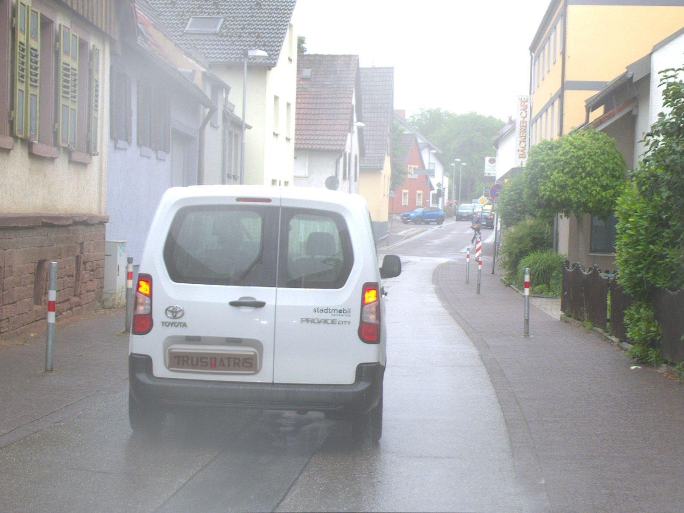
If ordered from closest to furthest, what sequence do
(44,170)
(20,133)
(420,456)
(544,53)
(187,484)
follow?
(187,484), (420,456), (20,133), (44,170), (544,53)

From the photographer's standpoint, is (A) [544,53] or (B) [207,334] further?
(A) [544,53]

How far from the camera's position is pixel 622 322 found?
19.5 m

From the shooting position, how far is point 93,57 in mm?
20325

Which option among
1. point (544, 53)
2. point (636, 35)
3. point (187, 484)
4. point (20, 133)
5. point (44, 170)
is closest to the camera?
point (187, 484)

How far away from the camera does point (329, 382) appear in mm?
9587

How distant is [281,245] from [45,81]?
26.3 ft

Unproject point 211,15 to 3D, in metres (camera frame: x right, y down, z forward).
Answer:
(-4.45, -8.18, 49.98)

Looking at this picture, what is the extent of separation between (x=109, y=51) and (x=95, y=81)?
55 cm

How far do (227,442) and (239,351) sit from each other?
859 mm

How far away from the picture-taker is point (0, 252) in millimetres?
15093

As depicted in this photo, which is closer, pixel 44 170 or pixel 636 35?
pixel 44 170

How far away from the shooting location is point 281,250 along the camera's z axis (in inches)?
379

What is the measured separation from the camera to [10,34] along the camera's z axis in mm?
15891

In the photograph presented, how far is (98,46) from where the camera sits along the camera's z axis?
20.4m

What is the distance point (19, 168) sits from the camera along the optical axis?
52.6 feet

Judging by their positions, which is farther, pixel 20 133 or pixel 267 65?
pixel 267 65

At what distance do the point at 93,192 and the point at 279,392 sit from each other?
444 inches

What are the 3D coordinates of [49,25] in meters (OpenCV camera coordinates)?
(-3.39, -2.66, 16.97)

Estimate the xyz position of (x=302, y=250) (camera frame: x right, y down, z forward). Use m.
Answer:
(-0.26, -0.04, 9.65)

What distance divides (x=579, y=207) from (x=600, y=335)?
43.4 feet

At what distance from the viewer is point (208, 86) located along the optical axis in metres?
32.7

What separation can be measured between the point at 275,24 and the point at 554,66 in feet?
49.0
